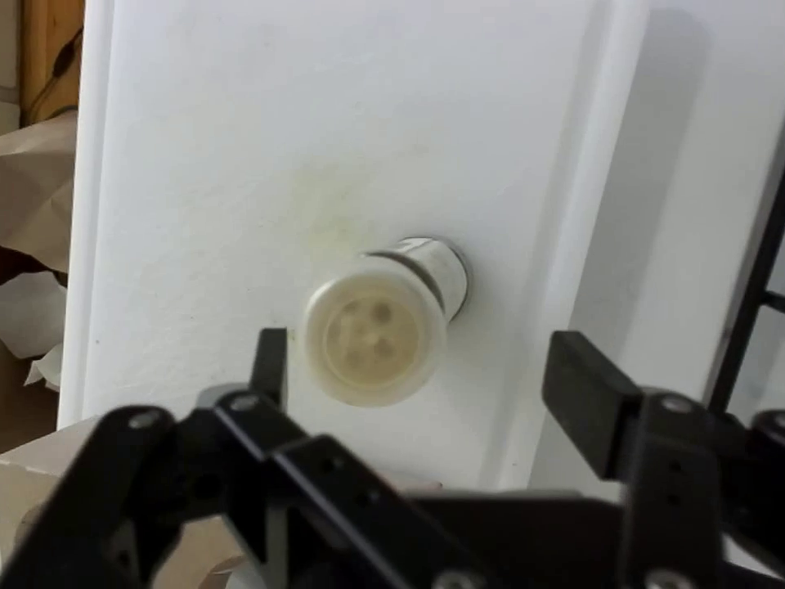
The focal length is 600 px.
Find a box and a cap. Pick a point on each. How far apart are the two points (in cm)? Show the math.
Box: at (29, 474), depth: about 29.6 cm
Cap: at (374, 340), depth: about 17.7 cm
Gap in the image plane: about 17.3 cm
Depth gap = 29.6 - 17.7 = 11.9 cm
Straight-line distance = sqrt(gap in the image plane^2 + depth gap^2) = sqrt(17.3^2 + 11.9^2) = 21.0 cm
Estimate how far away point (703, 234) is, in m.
0.27
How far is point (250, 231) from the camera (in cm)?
31.8
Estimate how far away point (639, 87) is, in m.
0.27
